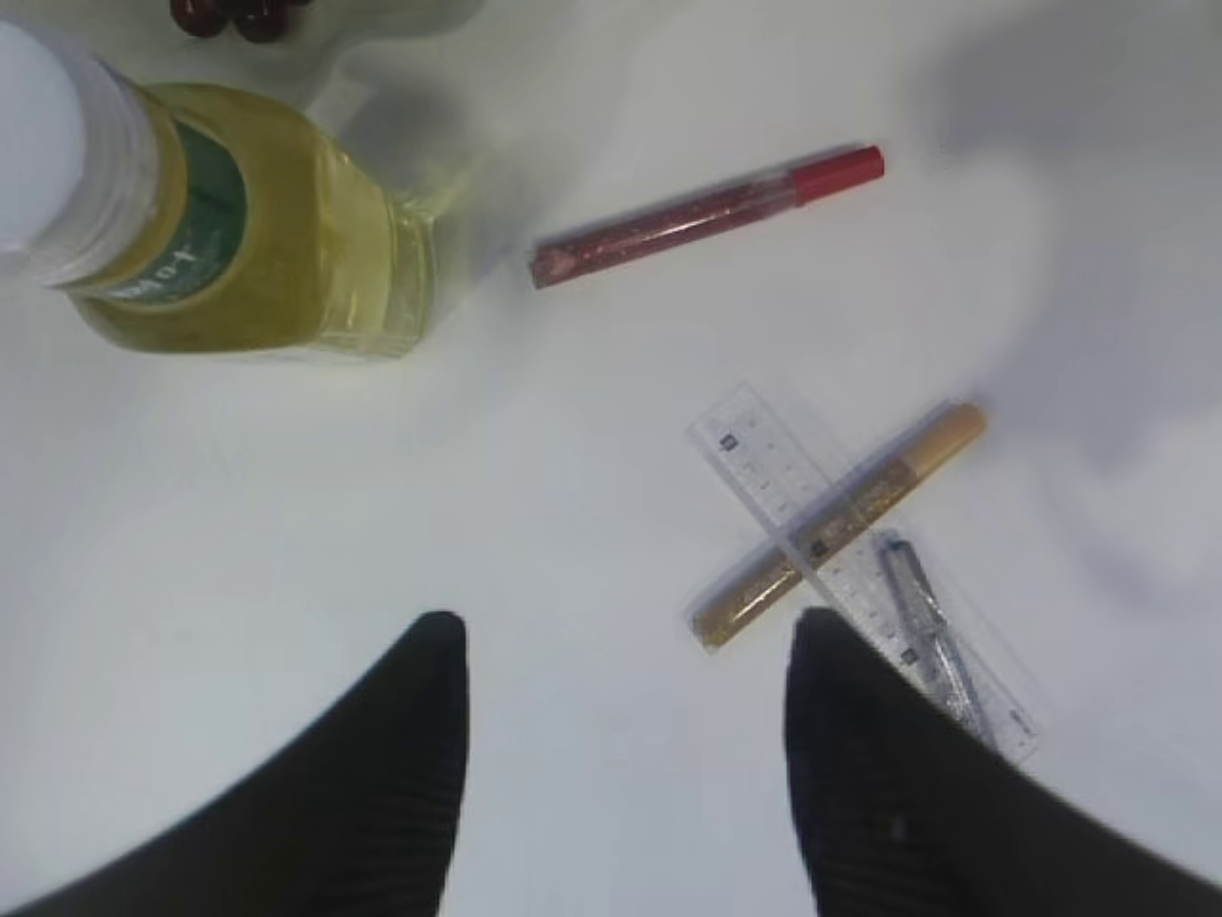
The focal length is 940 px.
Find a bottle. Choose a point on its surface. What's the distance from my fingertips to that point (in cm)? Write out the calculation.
Where the fingertips would meet: pixel (629, 675), depth ≈ 12.0 cm
Bottle: pixel (197, 218), depth ≈ 17.7 cm
Forward = object depth - fingertip depth = 17.7 - 12.0 = 5.7 cm
Right of the fingertips ≈ -8.0 cm
Down from the fingertips ≈ -7.1 cm
Total distance = √(forward² + right² + down²) = √(5.7² + (-8.0)² + (-7.1)²) = 12.1 cm
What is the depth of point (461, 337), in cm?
34.5
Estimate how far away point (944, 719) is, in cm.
9.1
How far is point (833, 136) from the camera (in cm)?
34.4
